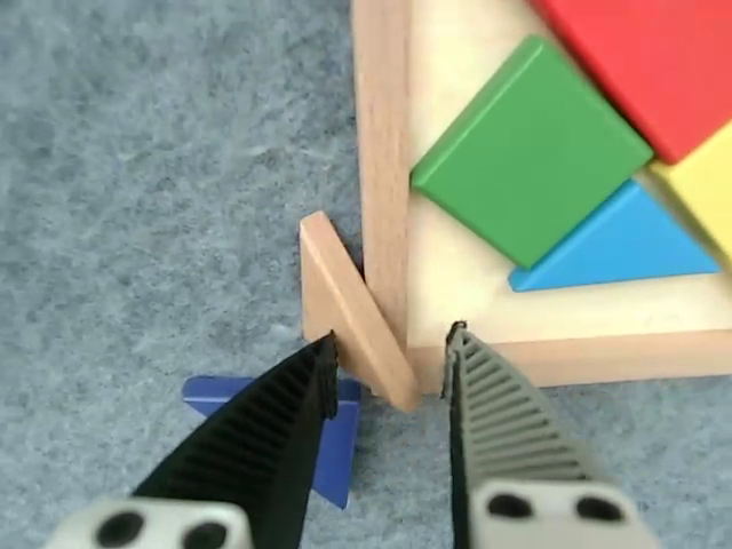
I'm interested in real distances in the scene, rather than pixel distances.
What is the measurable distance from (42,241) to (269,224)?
5.2 centimetres

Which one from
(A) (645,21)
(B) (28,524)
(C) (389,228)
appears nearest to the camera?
(A) (645,21)

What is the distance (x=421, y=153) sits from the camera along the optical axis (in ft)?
0.36

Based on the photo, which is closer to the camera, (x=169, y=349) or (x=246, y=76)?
(x=246, y=76)

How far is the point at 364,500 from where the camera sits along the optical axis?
0.17 meters

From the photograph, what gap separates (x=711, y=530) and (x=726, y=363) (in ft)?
0.33

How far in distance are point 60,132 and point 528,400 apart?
10.8 centimetres

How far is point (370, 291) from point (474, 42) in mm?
56

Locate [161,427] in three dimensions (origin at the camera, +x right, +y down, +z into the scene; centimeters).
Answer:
(-6.0, 4.5, 15.2)

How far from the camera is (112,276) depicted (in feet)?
0.41

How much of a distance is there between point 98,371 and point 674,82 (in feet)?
0.49

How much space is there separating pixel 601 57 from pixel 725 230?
5.2cm

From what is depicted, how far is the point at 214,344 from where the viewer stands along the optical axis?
0.14m

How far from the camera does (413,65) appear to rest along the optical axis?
3.94 inches

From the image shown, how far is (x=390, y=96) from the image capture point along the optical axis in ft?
0.32

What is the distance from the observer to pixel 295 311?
0.13 m

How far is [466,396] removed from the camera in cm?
10.0

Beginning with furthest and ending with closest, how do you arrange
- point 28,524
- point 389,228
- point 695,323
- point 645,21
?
point 28,524 > point 695,323 > point 389,228 > point 645,21

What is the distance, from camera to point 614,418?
15.9 centimetres

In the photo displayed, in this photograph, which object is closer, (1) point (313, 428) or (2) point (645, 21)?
(2) point (645, 21)

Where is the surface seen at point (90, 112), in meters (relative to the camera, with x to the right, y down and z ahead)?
(-0.056, -0.033, 0.105)

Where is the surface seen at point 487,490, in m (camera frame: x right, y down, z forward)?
(0.018, 0.032, 0.076)

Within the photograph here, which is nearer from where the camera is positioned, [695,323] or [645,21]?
[645,21]
